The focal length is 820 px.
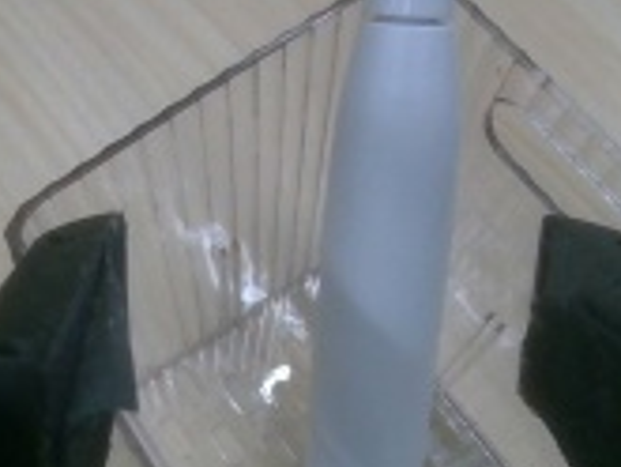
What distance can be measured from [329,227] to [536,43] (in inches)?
6.90

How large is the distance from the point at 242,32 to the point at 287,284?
0.098 m

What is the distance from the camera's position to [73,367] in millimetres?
75

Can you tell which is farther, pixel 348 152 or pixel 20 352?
pixel 348 152

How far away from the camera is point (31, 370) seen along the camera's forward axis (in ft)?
0.222

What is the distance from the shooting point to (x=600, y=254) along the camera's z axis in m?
0.093

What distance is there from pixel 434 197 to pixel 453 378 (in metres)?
0.096

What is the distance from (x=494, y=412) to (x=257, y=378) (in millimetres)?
66

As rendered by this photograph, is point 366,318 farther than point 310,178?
No

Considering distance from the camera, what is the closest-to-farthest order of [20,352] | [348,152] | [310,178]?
[20,352], [348,152], [310,178]

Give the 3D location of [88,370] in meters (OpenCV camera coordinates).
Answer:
(-0.022, 0.014, 0.081)

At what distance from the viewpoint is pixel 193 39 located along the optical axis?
0.282 meters

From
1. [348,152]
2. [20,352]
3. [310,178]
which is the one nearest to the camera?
[20,352]

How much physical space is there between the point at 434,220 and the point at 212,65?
0.152 m

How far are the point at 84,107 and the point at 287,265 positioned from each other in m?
0.093

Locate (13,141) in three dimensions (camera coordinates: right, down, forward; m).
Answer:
(-0.096, -0.030, 0.258)

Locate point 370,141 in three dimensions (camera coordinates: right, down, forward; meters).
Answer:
(0.010, -0.016, 0.143)

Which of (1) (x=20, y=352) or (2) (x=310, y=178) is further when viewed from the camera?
(2) (x=310, y=178)

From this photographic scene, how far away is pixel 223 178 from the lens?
0.169 m

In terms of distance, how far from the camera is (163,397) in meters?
0.228

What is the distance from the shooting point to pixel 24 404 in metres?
0.068

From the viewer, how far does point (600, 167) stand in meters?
0.143

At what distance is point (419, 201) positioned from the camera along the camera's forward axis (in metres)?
0.145
